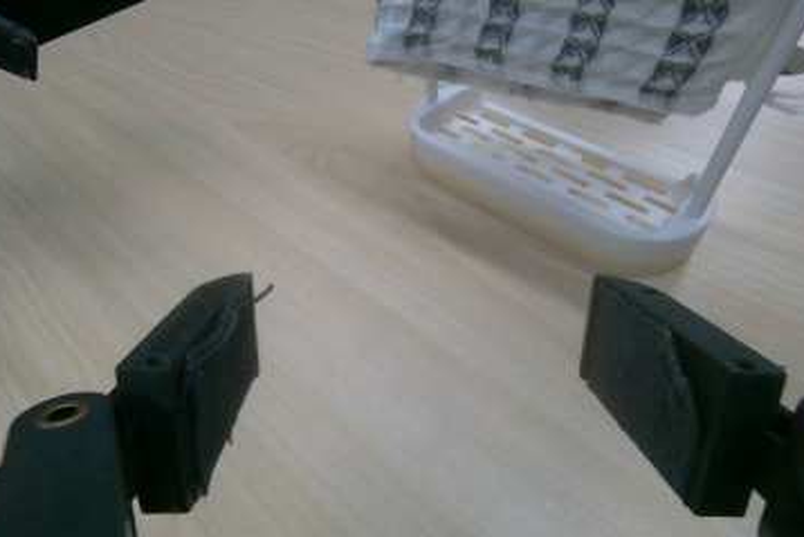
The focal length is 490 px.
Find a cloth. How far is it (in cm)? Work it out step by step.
Pixel: (647, 55)
Endpoints: (369, 57), (760, 57)
Apparent size = 760 − 369 = 391 px
Actual size ≈ 14.7 cm
Depth = focal length × actual size / apparent size = 490 × 14.7 / 391 = 18.4 cm
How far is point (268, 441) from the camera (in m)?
0.197
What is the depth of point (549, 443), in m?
0.184
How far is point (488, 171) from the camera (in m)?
0.250
